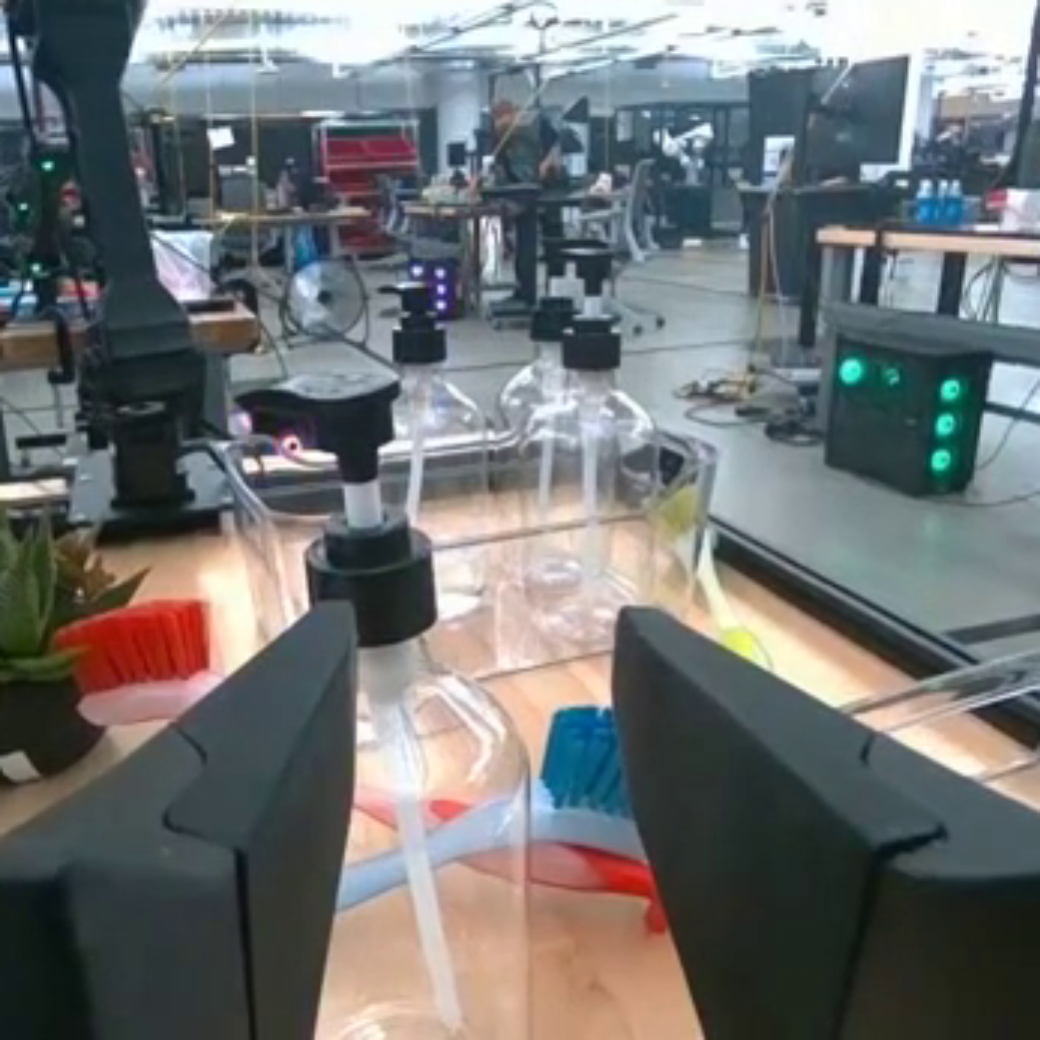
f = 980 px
Do you know how wide the red brush at (142, 666) is, in inches? Just the number.
Answer: 2.3
